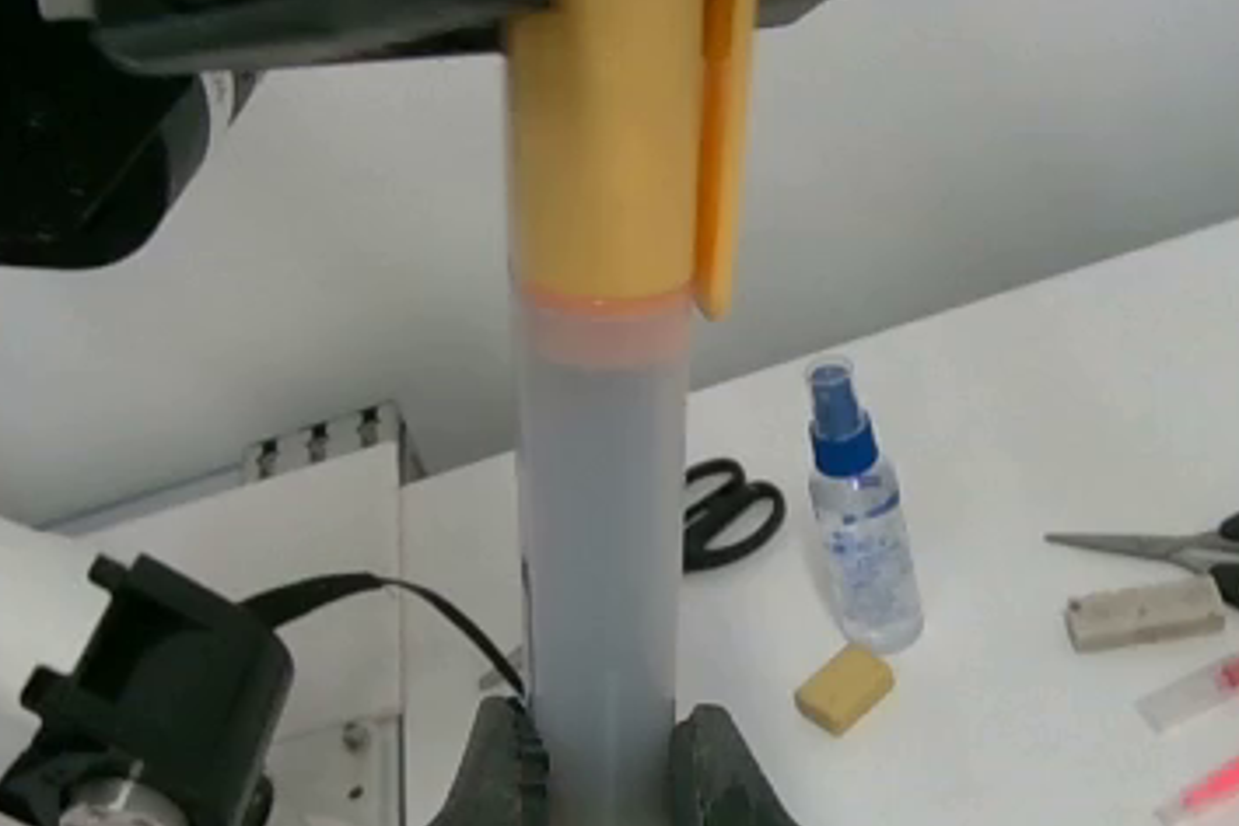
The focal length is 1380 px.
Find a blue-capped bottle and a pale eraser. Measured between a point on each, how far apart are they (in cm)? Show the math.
Blue-capped bottle: pixel (855, 484), depth ~ 48.7 cm
Pale eraser: pixel (1174, 607), depth ~ 50.6 cm
Offset across the image ~ 12.9 cm
Depth offset = 50.6 - 48.7 = 1.9 cm
Total distance = sqrt(offset across the image**2 + depth offset**2) = sqrt(12.9**2 + 1.9**2) = 13.0 cm
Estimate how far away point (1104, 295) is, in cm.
66.7
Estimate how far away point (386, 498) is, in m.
0.70
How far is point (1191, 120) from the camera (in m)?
0.74
